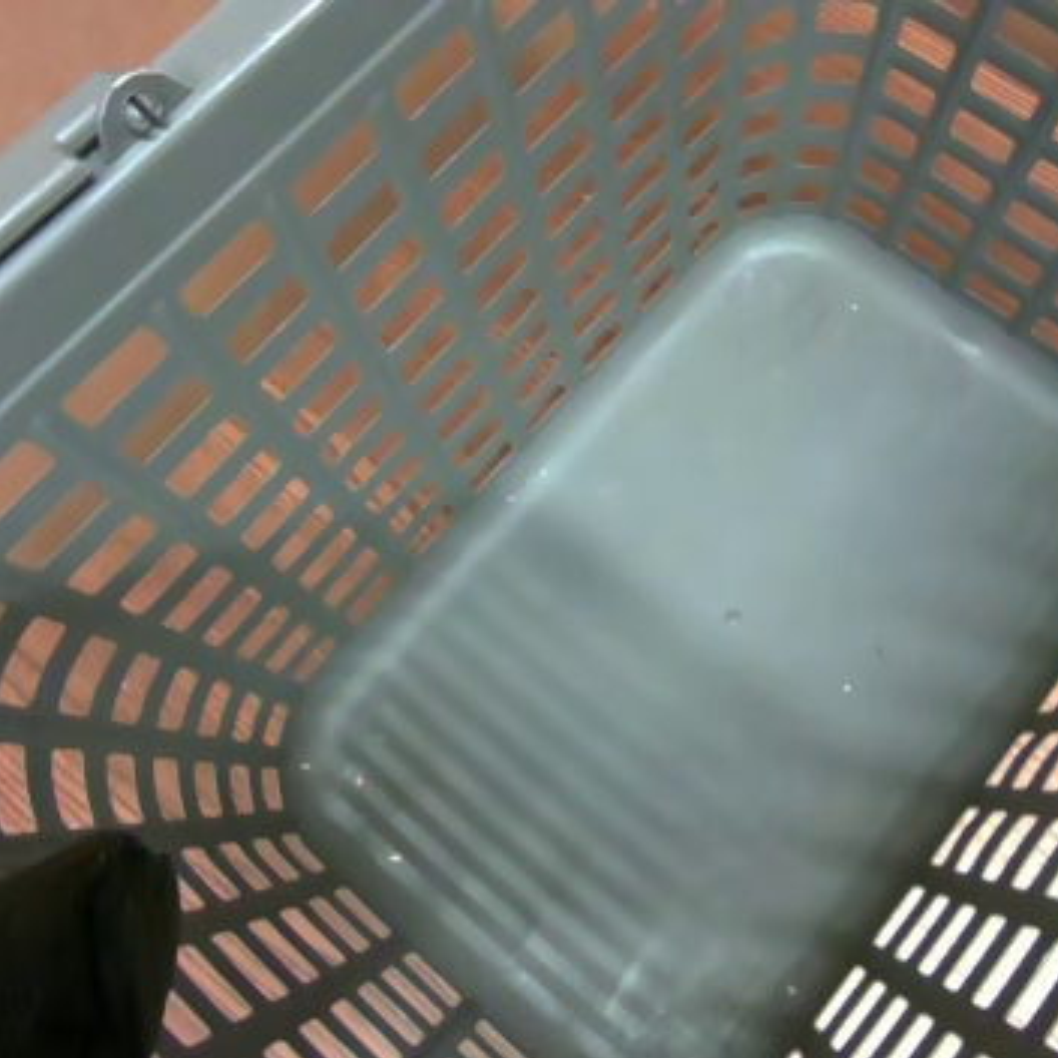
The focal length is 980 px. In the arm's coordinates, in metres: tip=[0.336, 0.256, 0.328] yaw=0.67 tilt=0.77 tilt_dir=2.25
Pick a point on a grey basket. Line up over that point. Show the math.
Grey basket: at (112, 452)
Going straight down, the gripper lands at: (629, 864)
Offset right in the picture ≈ -0.111 m
Offset up in the picture ≈ 0.084 m
Picture right, in the arm's axes = (cos(yaw), sin(yaw)) = (cos(0.67), sin(0.67)) = (0.784, 0.621)
Picture up, in the arm's axes = (-sin(yaw), cos(yaw)) = (-0.621, 0.784)
Move = offset right * picture right + offset up * picture up = -0.111 * (0.784, 0.621) + 0.084 * (-0.621, 0.784) = (-0.139, -0.003) m
Goal = tip + move = (0.336, 0.256) + (-0.139, -0.003) = (0.197, 0.253) m
Length of the move = sqrt((-0.139)^2 + (-0.003)^2) = 0.139 m
Lined up before moving (within 0.02 m)? 0.139 >= 0.02, so no
